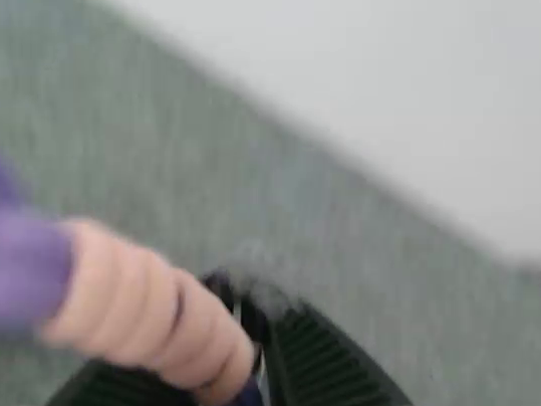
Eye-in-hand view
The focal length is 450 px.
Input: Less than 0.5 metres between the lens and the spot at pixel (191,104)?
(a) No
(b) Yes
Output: b
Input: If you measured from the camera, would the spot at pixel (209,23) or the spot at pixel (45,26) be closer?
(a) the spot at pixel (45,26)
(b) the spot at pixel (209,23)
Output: a
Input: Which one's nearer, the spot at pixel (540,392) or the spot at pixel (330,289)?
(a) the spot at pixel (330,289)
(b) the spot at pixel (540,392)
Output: a
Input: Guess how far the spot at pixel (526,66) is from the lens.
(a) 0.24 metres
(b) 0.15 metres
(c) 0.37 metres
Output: c
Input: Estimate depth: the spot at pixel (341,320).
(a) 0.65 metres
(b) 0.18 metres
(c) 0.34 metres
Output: c
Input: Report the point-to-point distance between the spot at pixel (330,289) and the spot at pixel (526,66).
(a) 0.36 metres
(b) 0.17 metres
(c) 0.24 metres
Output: c
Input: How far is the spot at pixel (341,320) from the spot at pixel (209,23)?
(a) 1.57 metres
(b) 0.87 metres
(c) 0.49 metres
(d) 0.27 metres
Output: d
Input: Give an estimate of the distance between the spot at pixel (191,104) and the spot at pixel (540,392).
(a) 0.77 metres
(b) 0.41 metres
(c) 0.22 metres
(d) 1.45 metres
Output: b
